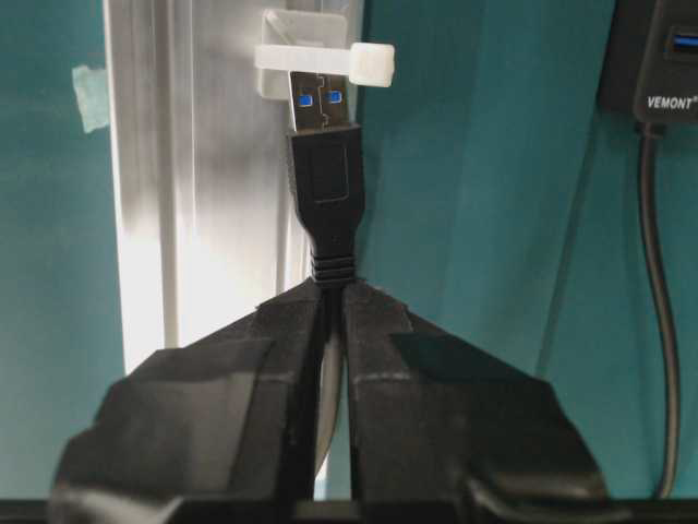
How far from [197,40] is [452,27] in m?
0.074

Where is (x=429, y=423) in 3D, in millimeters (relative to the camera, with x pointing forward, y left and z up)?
(76, -9, -16)

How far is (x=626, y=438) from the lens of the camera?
28.7cm

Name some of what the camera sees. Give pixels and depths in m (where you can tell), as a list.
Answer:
- long silver aluminium rail [196,197]: 0.186 m
- black USB cable [325,180]

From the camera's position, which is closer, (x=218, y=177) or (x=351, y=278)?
(x=351, y=278)

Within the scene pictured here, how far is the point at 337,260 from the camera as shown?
0.154m

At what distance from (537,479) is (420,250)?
16.3cm

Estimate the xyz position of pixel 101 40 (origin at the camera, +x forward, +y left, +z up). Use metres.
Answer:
(0.180, 0.062, 0.059)

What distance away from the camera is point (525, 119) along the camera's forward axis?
0.713 feet

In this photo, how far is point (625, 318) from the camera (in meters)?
0.260

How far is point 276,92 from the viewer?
6.88 inches

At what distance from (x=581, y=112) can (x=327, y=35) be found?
9.6cm

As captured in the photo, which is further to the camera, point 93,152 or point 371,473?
point 93,152

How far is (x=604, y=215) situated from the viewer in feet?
0.787

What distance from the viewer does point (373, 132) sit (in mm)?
207

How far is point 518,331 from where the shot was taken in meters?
0.250

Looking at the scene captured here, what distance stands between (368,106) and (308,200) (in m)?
0.065

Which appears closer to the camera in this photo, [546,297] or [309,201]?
[309,201]
